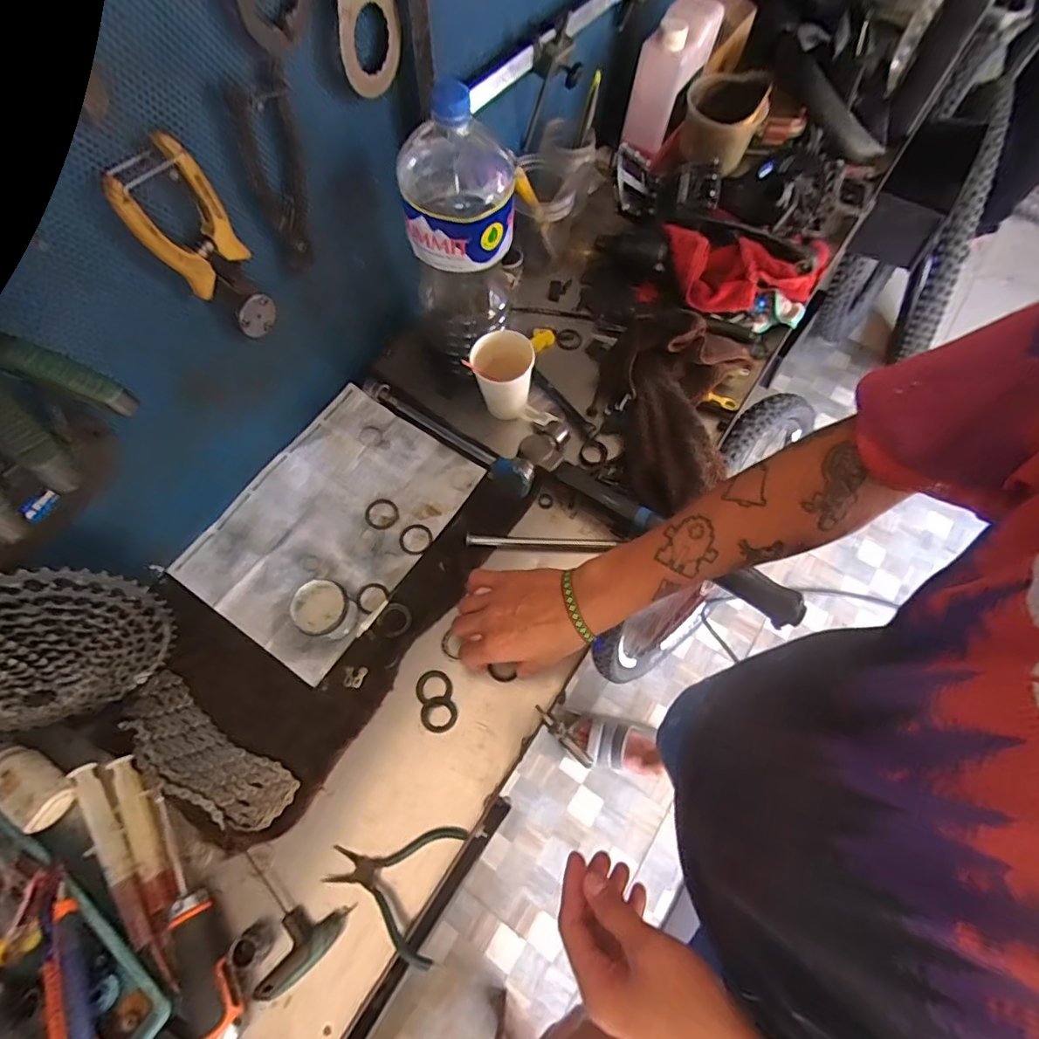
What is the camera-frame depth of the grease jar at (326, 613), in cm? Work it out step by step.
Edges: (289, 609), (355, 609)
True size across the view ≈ 6.7 cm
Size in pixels = 355 - 289 = 66 px
Focal length ≈ 530 px
Depth = focal length × true size / size in pixels = 530 × 6.7 / 66 = 53.8 cm
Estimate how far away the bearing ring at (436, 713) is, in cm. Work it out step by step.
Edges: (419, 715), (458, 715)
True size across the view ≈ 3.7 cm
Size in pixels = 458 - 419 = 39 px
Depth = focal length × true size / size in pixels = 530 × 3.7 / 39 = 50.3 cm
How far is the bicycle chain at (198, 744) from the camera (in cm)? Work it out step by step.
Edges: (130, 699), (274, 822)
True size across the view ≈ 18.0 cm
Size in pixels = √((274 - 130)² + (822 - 699)²) = 189 px
Depth = focal length × true size / size in pixels = 530 × 18.0 / 189 = 50.5 cm
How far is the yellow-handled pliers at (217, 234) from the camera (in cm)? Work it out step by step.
Edges: (131, 156), (271, 330)
True size across the view ≈ 17.3 cm
Size in pixels = √((271 - 131)² + (330 - 156)²) = 223 px
Depth = focal length × true size / size in pixels = 530 × 17.3 / 223 = 41.1 cm
